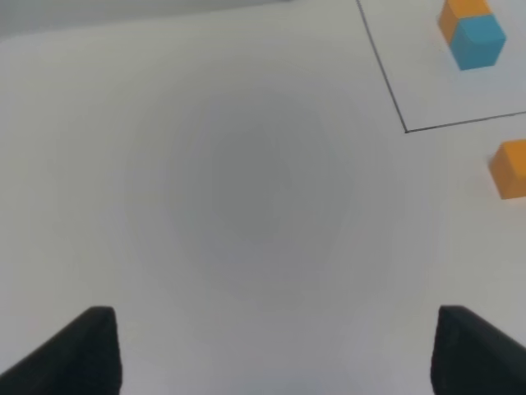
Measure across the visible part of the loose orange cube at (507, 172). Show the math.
Physical size ≈ 5.1 cm
Edges: (507, 141), (507, 198)
Apparent size = 198 − 141 = 57 px
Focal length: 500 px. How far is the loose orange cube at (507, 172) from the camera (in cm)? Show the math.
Depth = focal length × physical size / apparent size = 500 × 5.1 / 57 = 44.7 cm
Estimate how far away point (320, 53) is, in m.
0.570
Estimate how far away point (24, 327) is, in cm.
42.9
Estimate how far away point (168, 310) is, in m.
0.428
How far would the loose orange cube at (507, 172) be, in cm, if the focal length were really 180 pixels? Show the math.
Depth = focal length × physical size / apparent size = 180 × 5.1 / 57 = 16.1 cm
